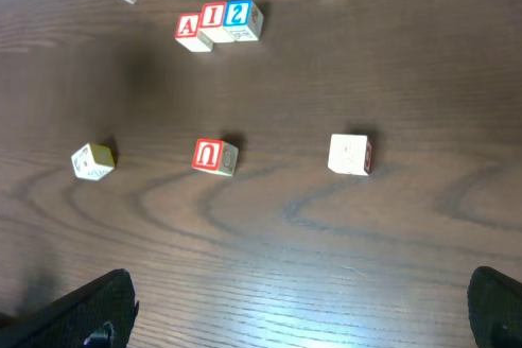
Which way does the pale cube @ (243, 20) slide in the picture if it's pulled toward the white cube @ (349, 158), left or right?
right

Which would a vertical shutter slit moving right-to-left across the frame expose last, the white cube @ (349, 158) or the pale cube @ (243, 20)?
the pale cube

